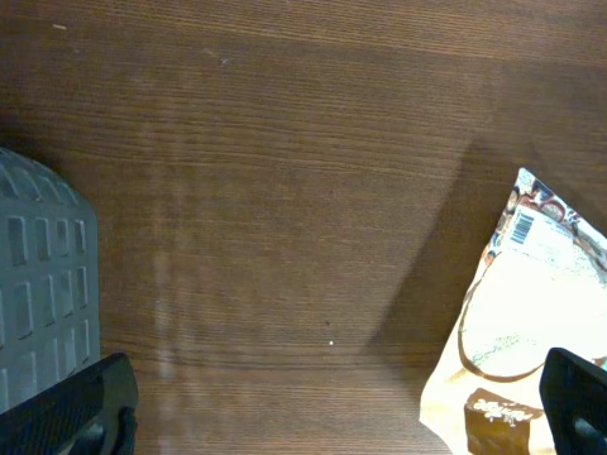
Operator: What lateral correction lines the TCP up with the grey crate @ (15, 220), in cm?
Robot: left 17.1 centimetres
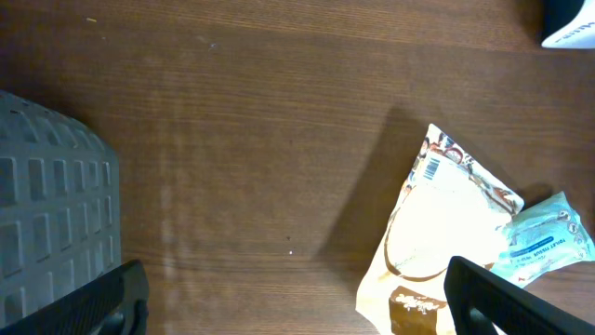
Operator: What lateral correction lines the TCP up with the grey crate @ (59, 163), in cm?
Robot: left 17.1 centimetres
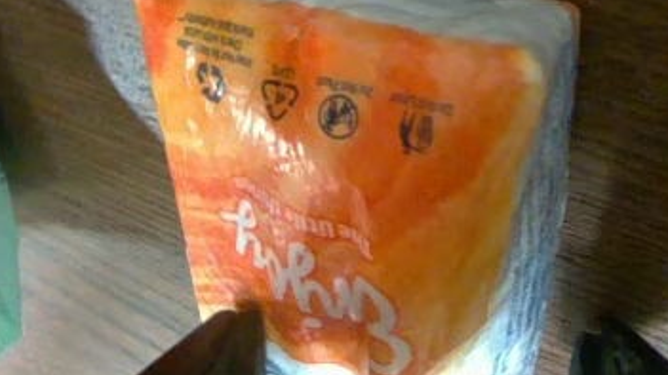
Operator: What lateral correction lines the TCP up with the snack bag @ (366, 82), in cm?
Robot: left 0.5 centimetres
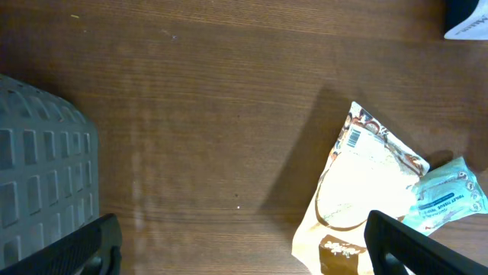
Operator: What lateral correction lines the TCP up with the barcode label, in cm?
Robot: right 14.4 centimetres
